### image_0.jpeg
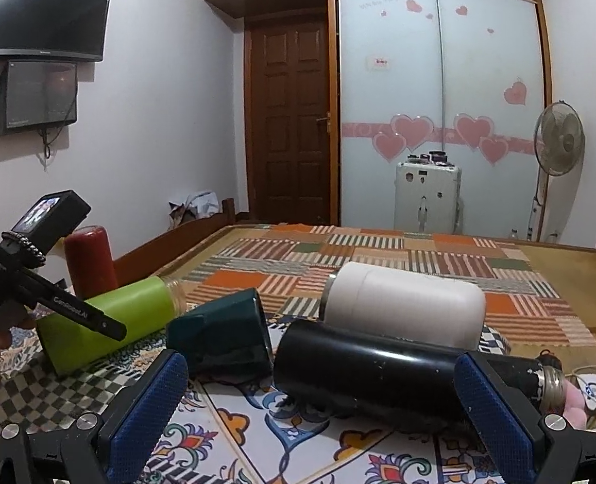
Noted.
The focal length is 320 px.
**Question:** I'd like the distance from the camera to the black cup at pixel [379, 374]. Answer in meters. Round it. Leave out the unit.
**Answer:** 0.2

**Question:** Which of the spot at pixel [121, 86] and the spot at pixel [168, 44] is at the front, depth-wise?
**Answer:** spot at pixel [121, 86]

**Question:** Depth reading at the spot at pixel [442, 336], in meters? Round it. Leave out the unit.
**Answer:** 0.2

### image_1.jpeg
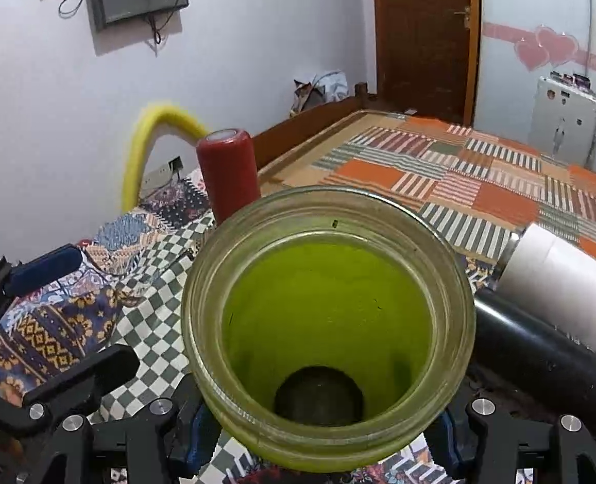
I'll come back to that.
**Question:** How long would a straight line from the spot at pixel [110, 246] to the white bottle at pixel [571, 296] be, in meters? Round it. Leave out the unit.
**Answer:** 0.6

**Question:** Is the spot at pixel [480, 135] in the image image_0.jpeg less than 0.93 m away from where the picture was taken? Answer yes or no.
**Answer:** no

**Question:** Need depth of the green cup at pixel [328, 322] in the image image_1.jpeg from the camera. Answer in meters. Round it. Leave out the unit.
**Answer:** 0.1

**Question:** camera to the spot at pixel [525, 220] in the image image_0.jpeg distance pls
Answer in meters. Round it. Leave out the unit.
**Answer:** 1.8

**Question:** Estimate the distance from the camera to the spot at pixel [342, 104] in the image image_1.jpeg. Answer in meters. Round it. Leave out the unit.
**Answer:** 1.2

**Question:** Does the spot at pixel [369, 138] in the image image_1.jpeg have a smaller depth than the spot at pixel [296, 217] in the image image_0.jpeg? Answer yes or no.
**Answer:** yes

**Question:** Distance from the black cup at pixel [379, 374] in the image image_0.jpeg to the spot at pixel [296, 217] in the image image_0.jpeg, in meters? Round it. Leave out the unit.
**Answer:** 2.7

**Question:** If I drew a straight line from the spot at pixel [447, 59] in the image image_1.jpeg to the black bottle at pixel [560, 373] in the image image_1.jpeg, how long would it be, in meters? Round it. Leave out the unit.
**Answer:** 2.6

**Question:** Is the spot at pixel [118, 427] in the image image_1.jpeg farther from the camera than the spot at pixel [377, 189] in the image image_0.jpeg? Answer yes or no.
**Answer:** no

